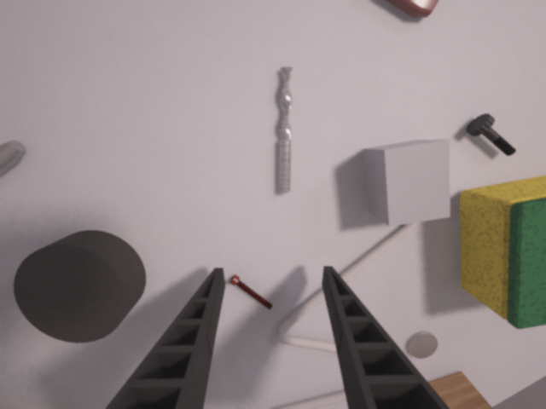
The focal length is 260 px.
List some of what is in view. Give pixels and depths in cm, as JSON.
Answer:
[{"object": "block", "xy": [408, 181], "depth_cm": 12.2}, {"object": "bolt", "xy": [250, 291], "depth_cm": 15.8}, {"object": "coin", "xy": [422, 344], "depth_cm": 17.2}, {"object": "cylinder", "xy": [80, 285], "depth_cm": 13.5}]

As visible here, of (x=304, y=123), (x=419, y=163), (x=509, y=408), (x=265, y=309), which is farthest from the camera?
(x=509, y=408)

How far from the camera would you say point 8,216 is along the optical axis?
0.488 ft

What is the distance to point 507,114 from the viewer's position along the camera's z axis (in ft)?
0.47

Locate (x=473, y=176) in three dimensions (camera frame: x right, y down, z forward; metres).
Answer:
(0.113, -0.016, 0.149)

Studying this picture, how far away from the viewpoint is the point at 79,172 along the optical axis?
0.14 metres

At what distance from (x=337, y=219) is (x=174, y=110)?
107mm

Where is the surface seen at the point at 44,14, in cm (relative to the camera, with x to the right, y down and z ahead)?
(-11.0, -9.2, 12.6)

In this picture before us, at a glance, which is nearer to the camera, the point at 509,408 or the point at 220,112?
the point at 220,112

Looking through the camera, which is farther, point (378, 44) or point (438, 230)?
point (438, 230)

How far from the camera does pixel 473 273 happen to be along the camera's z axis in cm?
15.0

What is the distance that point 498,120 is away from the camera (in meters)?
0.14

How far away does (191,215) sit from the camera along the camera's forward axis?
0.15 m

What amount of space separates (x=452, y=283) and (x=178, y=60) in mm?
203

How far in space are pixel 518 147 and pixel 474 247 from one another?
0.06 meters

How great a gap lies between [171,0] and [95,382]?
0.23 meters

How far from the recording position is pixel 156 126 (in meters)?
0.14

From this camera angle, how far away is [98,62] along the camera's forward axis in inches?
5.19
